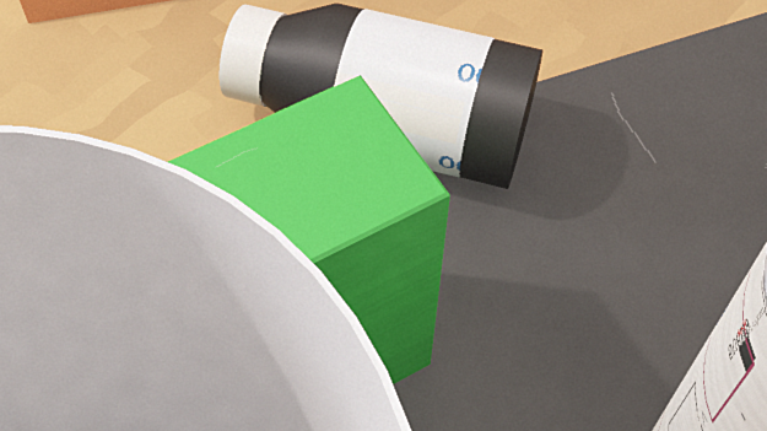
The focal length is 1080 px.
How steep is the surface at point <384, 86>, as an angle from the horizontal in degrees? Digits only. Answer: 38
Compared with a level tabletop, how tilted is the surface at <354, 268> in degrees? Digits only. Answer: 90
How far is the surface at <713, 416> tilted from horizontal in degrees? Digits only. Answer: 90
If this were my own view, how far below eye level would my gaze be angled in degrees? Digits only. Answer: 58
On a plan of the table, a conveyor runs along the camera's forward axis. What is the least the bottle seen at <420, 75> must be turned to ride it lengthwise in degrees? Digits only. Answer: 75
